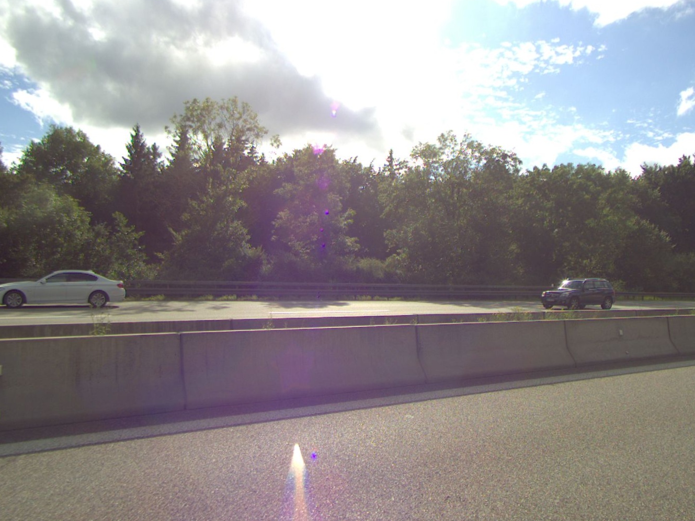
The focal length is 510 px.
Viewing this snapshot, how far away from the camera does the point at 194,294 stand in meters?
28.3

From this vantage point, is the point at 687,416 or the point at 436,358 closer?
the point at 687,416

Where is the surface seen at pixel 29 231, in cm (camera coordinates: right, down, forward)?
(-1786, -159, 2797)

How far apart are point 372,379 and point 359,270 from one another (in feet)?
107

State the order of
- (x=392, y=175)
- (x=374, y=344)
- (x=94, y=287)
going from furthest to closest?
(x=392, y=175), (x=94, y=287), (x=374, y=344)

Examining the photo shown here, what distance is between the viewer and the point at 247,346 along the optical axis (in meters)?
6.27

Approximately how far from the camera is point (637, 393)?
275 inches

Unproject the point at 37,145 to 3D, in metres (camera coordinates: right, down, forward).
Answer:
(-33.72, -12.03, 54.62)

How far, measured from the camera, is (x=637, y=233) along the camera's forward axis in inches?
2357

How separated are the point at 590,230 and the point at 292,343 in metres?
53.2

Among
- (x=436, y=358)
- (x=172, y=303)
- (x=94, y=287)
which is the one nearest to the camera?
(x=436, y=358)

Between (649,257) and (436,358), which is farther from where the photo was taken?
(649,257)

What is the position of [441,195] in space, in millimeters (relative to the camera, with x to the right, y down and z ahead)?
(8189, -5536, 46182)

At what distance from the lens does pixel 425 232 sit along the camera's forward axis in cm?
4329

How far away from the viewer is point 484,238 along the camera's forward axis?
47222 millimetres

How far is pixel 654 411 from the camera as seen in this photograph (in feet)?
20.0

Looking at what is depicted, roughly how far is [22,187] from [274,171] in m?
36.7

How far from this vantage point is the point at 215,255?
36866 mm

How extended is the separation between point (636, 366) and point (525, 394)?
366 cm

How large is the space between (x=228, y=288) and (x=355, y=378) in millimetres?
23181

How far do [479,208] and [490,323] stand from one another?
40912mm

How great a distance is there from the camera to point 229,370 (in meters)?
6.05

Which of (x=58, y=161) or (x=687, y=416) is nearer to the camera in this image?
(x=687, y=416)
